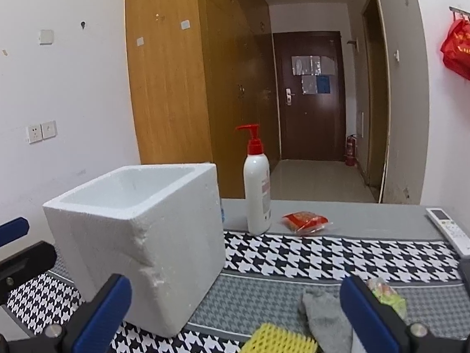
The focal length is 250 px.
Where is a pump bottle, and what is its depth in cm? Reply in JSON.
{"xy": [258, 191], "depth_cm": 43.4}
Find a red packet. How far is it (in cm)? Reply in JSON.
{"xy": [303, 220], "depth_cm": 45.5}
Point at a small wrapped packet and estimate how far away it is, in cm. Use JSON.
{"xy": [389, 295], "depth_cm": 24.1}
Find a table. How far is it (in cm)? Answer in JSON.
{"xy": [338, 211], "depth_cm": 52.1}
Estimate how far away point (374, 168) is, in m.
2.50
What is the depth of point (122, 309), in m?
0.10
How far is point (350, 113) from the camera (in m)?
3.34
